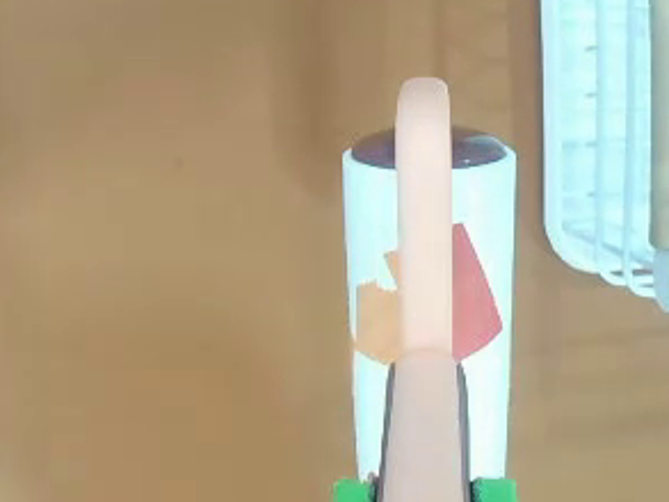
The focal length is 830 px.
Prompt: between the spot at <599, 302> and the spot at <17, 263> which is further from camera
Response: spot at <599, 302>

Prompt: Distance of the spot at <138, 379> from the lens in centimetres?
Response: 41.0

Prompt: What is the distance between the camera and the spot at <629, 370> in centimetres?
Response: 46.3

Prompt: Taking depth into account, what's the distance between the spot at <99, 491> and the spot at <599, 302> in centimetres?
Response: 29.5

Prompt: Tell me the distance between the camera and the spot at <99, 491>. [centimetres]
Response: 41.5

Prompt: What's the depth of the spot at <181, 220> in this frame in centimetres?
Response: 40.4

